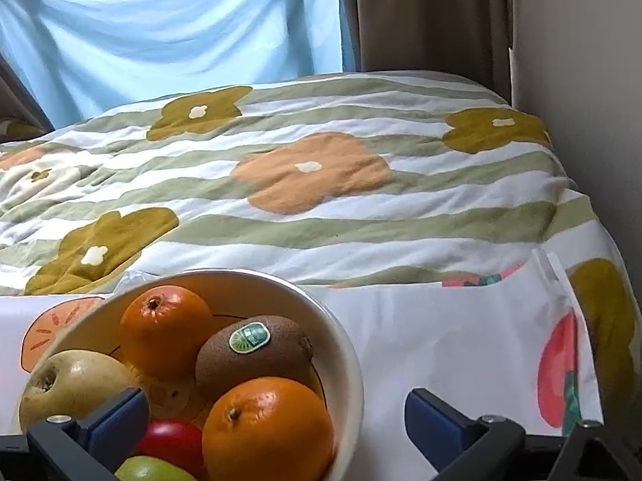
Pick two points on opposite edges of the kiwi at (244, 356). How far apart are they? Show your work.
Real size ≈ 6.2 cm
Endpoints: (196, 363), (311, 347)
Apparent size = √((311 − 196)² + (363 − 347)²) = 116 px
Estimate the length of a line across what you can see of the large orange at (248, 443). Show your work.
Real size ≈ 5.7 cm
Endpoints: (202, 443), (333, 443)
Apparent size = 333 − 202 = 131 px
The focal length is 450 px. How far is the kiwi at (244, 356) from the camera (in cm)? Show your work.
Depth = focal length × real size / apparent size = 450 × 6.2 / 116 = 24.1 cm
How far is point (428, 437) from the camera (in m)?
0.113
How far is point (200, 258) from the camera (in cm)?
65.3
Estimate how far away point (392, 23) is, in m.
1.117
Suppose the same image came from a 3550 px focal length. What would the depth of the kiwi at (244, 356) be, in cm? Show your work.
Depth = focal length × real size / apparent size = 3550 × 6.2 / 116 = 189.7 cm
